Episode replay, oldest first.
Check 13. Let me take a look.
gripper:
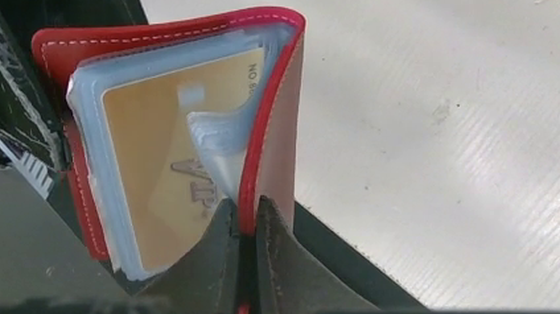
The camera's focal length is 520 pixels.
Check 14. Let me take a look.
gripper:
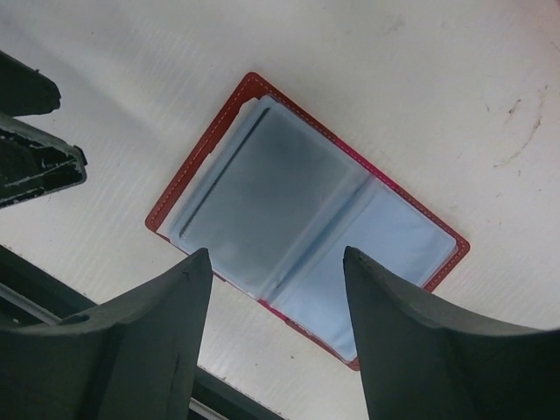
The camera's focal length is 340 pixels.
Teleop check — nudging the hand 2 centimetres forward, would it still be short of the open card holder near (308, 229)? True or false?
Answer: true
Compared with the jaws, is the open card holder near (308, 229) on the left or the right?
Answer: Right, no doubt.
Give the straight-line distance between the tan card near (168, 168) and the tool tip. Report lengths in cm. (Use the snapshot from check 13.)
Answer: 2.8 centimetres away.
